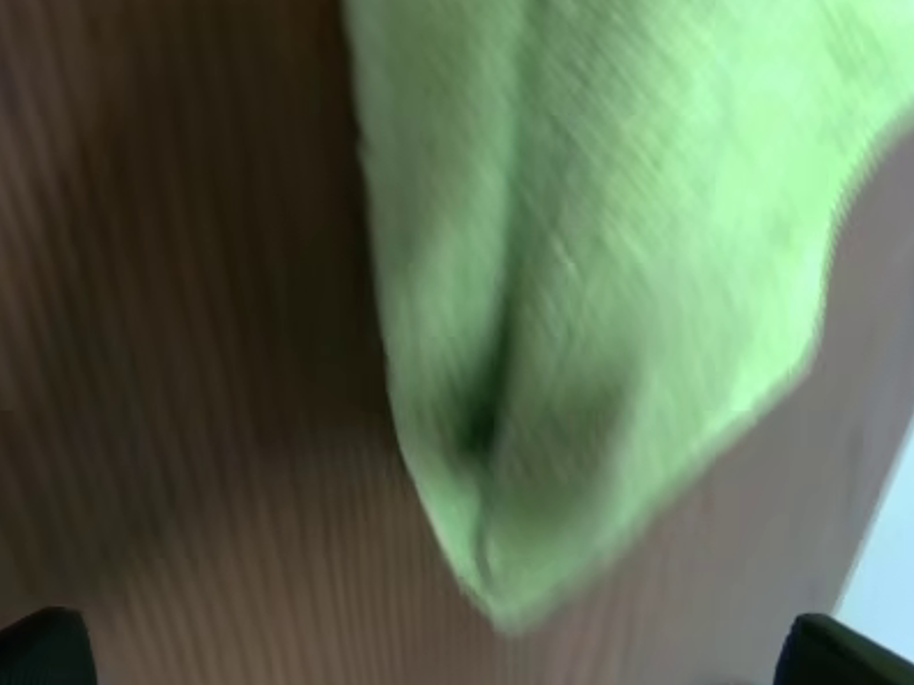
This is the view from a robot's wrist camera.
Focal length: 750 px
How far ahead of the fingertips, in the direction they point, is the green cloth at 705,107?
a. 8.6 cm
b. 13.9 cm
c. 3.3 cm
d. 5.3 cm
a
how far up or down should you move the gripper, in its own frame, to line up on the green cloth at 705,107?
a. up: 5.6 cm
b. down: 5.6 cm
a
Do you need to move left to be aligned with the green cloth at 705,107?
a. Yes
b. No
b
